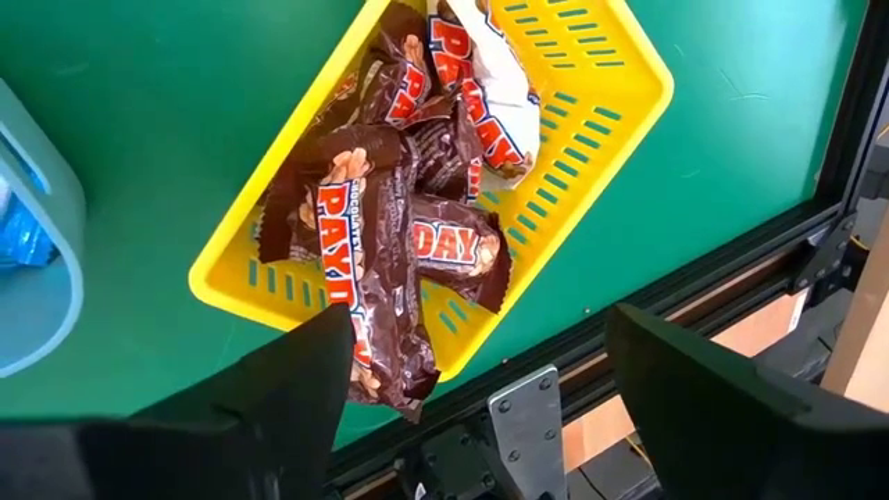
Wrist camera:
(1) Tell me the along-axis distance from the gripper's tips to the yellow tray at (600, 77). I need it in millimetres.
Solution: 97
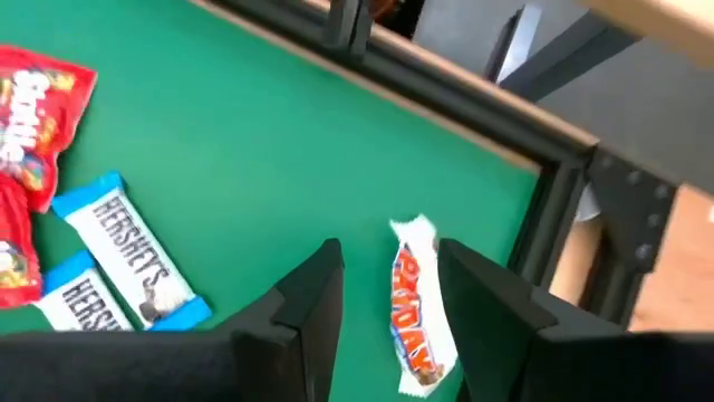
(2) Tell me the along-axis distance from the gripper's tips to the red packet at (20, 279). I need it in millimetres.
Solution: 58
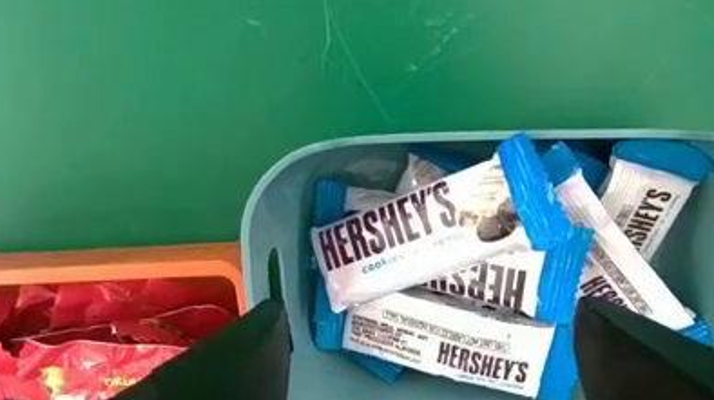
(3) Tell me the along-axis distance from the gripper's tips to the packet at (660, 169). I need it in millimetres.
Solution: 86
